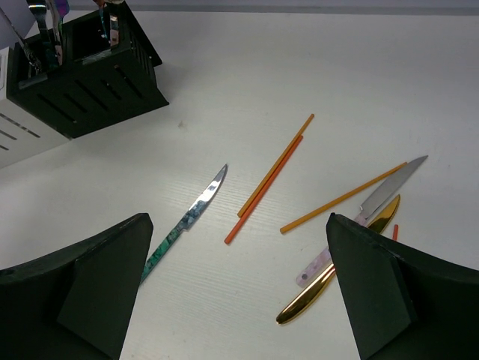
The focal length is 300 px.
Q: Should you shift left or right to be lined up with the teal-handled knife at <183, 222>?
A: It's left for the teal-handled knife at <183, 222>.
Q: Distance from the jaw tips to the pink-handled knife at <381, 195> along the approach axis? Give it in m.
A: Estimated 0.145m.
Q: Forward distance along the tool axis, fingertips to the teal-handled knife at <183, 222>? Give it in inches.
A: The teal-handled knife at <183, 222>: 5.6in.
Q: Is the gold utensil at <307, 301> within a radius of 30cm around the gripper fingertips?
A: yes
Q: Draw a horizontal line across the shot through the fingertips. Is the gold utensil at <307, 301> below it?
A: Yes.
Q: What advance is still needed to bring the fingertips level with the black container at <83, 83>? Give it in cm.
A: About 29.6cm along the axis.
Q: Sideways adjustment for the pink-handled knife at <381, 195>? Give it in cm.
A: For the pink-handled knife at <381, 195>: 18.0cm to the right.
